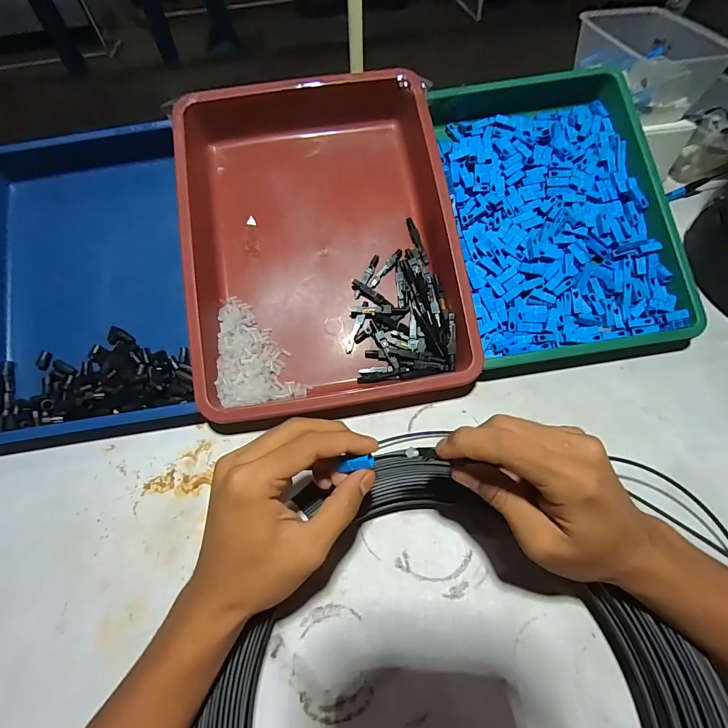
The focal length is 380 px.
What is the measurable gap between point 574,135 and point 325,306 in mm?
345

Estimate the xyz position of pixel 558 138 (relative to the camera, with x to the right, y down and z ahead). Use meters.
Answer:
(0.222, -0.257, 0.436)

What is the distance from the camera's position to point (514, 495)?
0.22 meters

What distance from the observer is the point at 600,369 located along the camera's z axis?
1.276ft

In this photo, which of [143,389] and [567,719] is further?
[143,389]

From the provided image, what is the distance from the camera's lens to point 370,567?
11.60 inches

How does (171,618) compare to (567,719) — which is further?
(567,719)

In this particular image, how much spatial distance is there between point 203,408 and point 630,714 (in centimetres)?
37.1

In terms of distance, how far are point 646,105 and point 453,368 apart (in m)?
0.41

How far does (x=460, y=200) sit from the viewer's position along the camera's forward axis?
0.41 meters

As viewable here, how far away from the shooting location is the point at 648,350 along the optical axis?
0.40 metres

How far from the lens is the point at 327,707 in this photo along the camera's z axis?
24.7cm

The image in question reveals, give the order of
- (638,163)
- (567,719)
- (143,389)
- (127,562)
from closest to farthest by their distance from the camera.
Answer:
1. (567,719)
2. (127,562)
3. (143,389)
4. (638,163)

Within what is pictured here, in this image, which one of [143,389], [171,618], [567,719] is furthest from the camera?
[143,389]

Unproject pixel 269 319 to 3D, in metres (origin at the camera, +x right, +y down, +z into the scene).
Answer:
(-0.102, -0.047, 0.403)

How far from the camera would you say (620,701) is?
0.796 feet

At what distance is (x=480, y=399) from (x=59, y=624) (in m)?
0.40

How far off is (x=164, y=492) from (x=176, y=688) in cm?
17.0

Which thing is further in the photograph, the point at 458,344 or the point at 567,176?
the point at 567,176

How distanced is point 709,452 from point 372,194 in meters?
0.41

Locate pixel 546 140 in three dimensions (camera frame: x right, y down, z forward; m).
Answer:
(0.205, -0.251, 0.429)

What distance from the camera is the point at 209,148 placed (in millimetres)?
431

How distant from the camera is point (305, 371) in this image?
0.39 metres
